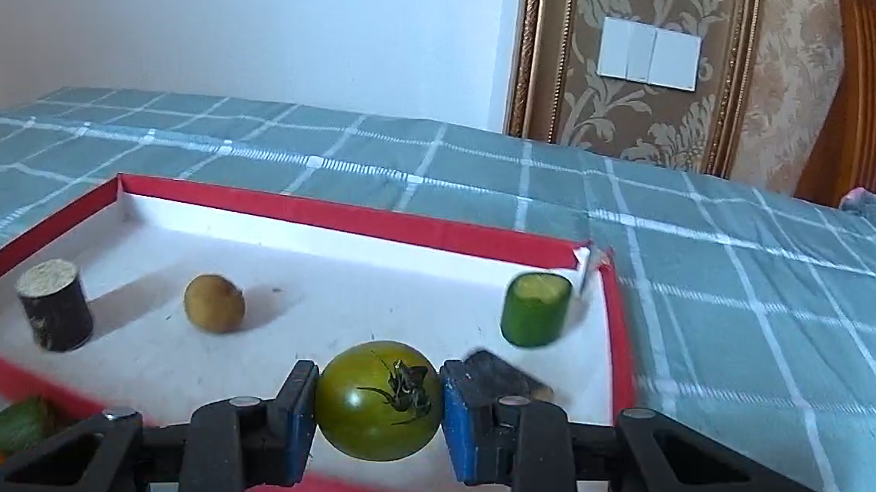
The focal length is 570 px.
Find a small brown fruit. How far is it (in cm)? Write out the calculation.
Pixel: (215, 307)
Endpoints: (214, 275), (214, 333)
Size in the image = 333 - 275 = 58 px
Actual size ≈ 2.8 cm
Distance = focal length × actual size / size in the image = 570 × 2.8 / 58 = 27.5 cm
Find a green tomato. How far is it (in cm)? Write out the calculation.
Pixel: (377, 392)
Endpoints: (378, 341), (378, 460)
Size in the image = 460 - 341 = 119 px
Actual size ≈ 2.8 cm
Distance = focal length × actual size / size in the image = 570 × 2.8 / 119 = 13.4 cm
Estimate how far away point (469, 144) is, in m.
0.57
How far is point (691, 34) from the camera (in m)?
0.75
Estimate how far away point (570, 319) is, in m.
0.30
